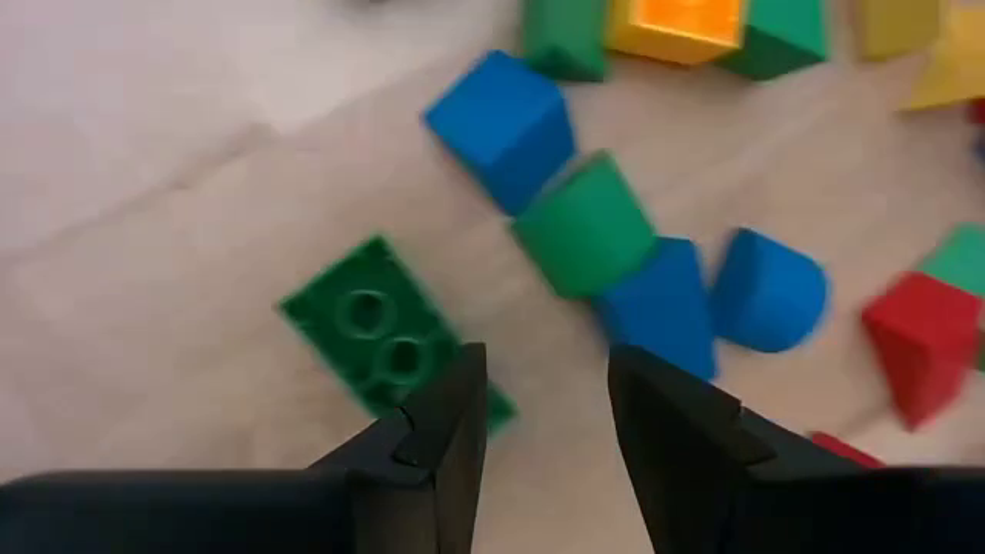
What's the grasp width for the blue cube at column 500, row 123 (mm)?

around 38 mm

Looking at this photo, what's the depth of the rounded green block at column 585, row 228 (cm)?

around 14.2 cm

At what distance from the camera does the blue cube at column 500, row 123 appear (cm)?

around 13.3 cm

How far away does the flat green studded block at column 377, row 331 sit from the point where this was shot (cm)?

around 13.0 cm

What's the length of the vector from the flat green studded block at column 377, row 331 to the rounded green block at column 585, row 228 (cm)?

around 6.4 cm

